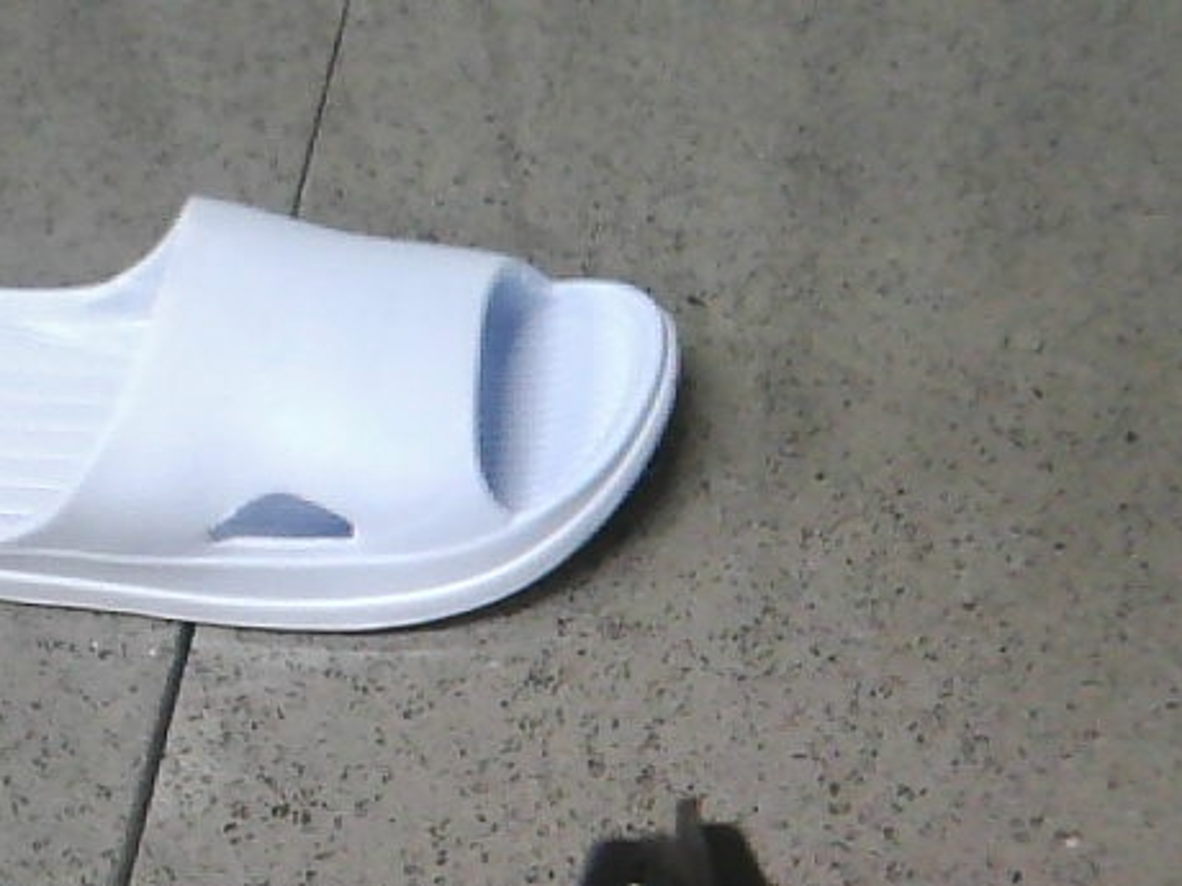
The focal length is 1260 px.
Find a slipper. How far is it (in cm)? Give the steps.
Location: (291, 425)
Edge pixels: (223, 623), (268, 215)
Apparent span = sqrt((268 - 223)^2 + (623 - 215)^2) = 410 px
Real span ≈ 9.8 cm
Distance = focal length * real span / apparent span = 1260 * 9.8 / 410 = 30.1 cm
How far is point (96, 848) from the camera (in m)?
0.274
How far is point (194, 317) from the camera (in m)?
0.286
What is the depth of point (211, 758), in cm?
28.6
